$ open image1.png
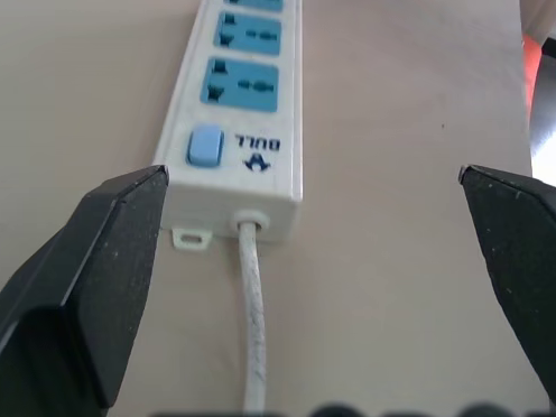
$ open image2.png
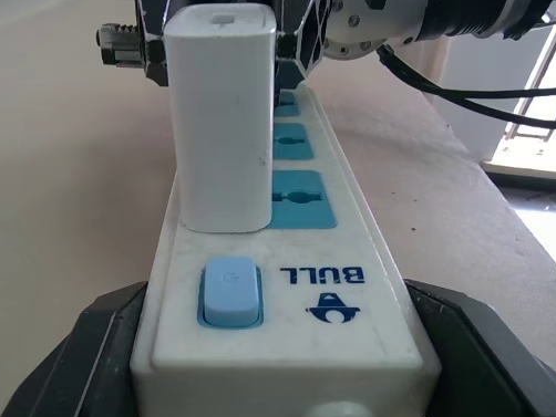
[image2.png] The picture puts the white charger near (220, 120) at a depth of 3.6 inches.
